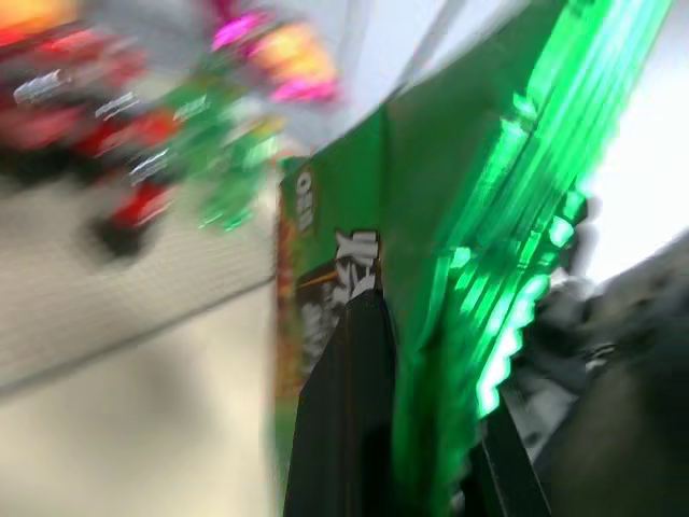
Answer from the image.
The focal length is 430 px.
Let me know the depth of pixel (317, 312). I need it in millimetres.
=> about 129 mm
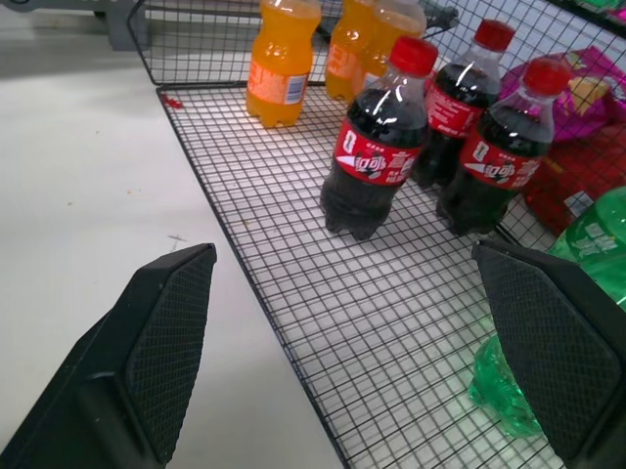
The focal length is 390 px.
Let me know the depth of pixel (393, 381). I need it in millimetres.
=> about 254 mm
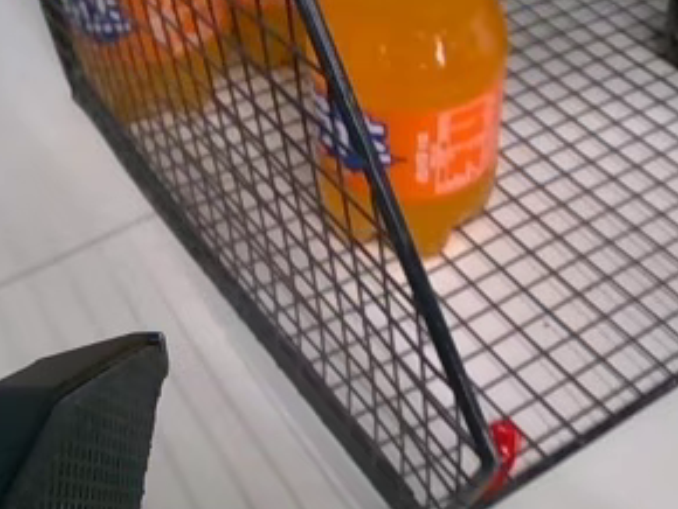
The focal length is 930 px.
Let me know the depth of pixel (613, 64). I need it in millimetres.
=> about 379 mm
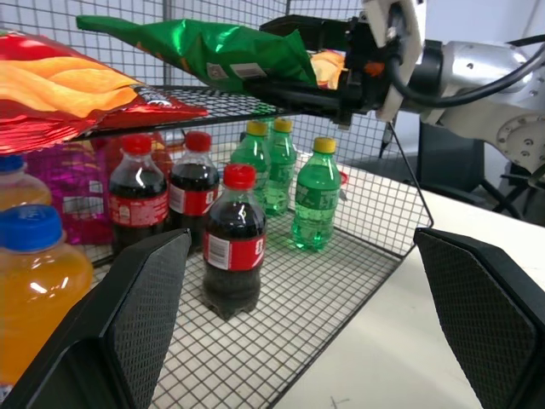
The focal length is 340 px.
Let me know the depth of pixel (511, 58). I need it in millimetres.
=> about 222 mm
